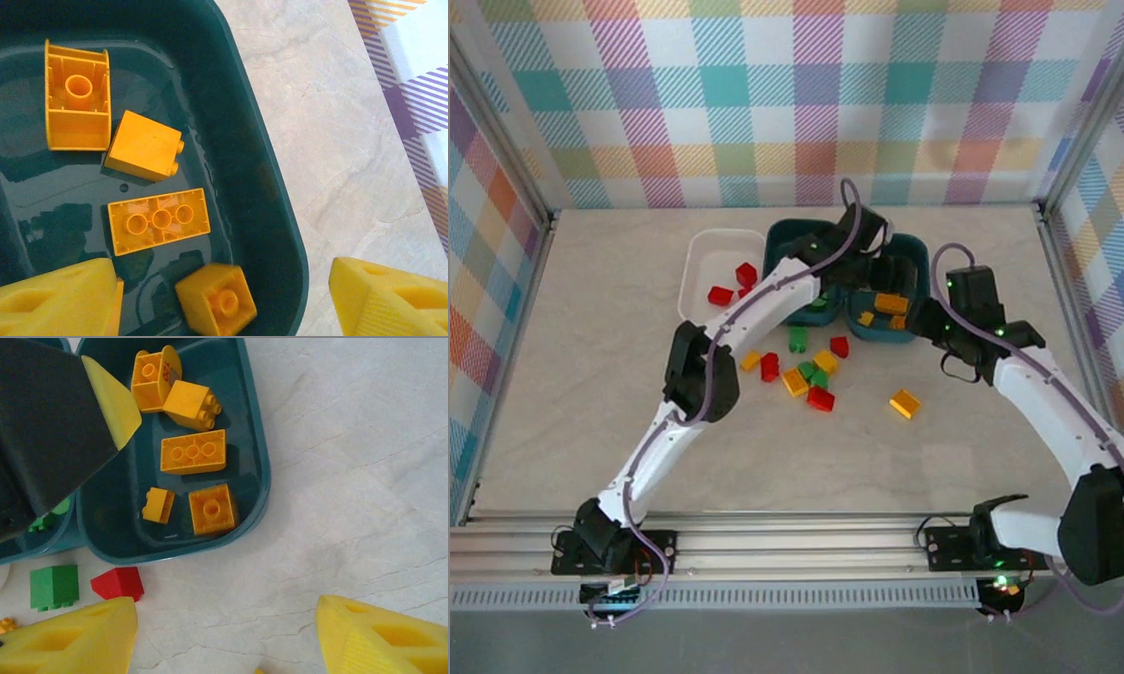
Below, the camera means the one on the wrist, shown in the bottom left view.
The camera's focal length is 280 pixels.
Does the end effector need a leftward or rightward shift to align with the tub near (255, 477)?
Going by the photo, right.
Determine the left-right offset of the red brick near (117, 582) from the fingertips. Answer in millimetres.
Approximately 95 millimetres left.
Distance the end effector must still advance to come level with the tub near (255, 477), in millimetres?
167 millimetres from the fingertips.
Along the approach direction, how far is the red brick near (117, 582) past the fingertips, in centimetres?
Still 12.2 centimetres.
